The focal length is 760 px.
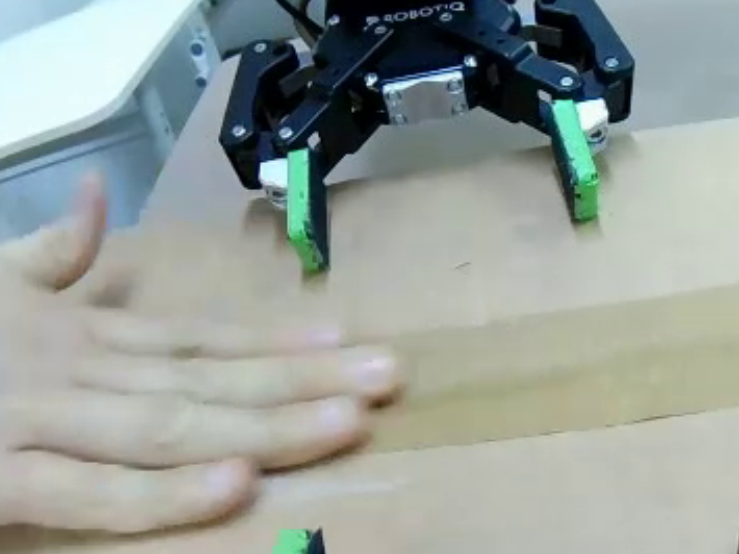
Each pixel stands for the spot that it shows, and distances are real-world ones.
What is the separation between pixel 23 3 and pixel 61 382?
6.096 ft

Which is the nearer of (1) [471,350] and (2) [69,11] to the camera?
(1) [471,350]

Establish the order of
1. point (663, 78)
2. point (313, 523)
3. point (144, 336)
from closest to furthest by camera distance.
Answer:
point (313, 523)
point (144, 336)
point (663, 78)

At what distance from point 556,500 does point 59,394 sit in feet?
0.424

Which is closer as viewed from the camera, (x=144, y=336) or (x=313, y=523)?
(x=313, y=523)

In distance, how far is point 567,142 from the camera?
0.242 m

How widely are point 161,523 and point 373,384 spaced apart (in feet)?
0.225

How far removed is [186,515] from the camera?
0.599 feet

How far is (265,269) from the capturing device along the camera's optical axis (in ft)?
0.880

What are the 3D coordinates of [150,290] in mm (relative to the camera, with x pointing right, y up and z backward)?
(-82, -5, -275)

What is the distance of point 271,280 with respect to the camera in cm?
26.3

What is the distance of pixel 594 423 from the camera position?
0.568 ft

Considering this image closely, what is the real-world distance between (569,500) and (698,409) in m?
0.044

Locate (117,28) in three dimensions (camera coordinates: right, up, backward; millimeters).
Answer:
(-379, 365, -1038)

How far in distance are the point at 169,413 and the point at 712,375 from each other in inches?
5.64

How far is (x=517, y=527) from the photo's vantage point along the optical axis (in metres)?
0.153

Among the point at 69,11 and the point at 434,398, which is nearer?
the point at 434,398

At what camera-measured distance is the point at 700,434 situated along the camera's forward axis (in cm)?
15.9

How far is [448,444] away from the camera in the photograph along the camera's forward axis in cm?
18.8

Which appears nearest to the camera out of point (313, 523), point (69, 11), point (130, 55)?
point (313, 523)

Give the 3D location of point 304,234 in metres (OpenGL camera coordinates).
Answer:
(-0.021, 0.014, -0.248)

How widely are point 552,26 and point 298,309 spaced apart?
0.153 metres

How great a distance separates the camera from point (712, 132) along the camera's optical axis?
269 mm
